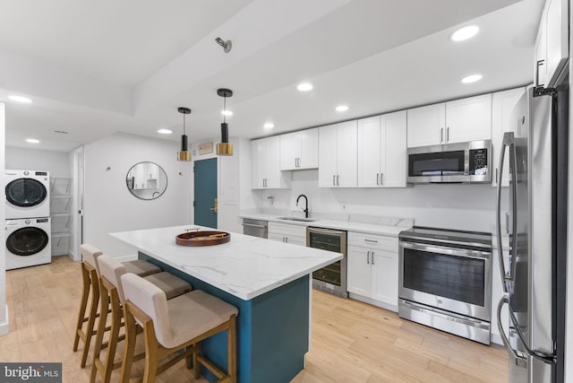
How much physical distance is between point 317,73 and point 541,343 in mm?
1792

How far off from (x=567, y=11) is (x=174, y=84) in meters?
2.39

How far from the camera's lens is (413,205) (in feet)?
10.6

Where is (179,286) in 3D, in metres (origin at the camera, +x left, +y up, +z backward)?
(0.80, -0.71, -1.93)

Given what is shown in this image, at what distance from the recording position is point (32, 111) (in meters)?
2.70

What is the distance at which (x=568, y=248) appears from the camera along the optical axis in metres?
0.84

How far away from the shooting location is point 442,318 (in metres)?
2.51

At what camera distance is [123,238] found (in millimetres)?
2406

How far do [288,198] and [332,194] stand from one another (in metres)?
0.90

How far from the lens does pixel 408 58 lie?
1.88 m

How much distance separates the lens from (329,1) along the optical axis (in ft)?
3.91

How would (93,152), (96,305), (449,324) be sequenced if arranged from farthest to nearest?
(93,152)
(449,324)
(96,305)

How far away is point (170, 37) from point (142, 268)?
6.21 feet

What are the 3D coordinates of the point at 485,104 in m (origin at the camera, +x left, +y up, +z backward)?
(-1.93, 0.84, -2.50)

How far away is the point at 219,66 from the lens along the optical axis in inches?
70.9

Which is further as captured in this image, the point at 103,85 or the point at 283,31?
the point at 103,85

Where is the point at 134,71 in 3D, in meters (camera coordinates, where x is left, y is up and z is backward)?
(1.43, 1.13, -2.42)

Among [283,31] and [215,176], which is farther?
[215,176]

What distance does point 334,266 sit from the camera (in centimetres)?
335

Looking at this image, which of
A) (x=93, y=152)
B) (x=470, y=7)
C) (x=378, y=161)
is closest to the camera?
(x=470, y=7)

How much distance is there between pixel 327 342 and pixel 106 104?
320cm

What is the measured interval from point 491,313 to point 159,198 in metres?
5.27

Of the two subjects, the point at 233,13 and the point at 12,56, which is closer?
the point at 233,13
